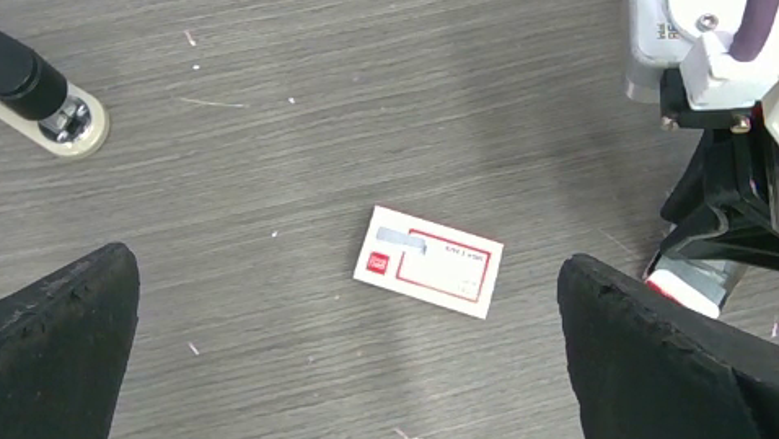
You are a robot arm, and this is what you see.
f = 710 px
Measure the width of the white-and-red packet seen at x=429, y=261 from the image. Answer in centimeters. 3.7 cm
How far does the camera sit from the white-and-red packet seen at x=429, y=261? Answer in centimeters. 34.9 cm
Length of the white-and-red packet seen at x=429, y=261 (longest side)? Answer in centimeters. 6.7 cm
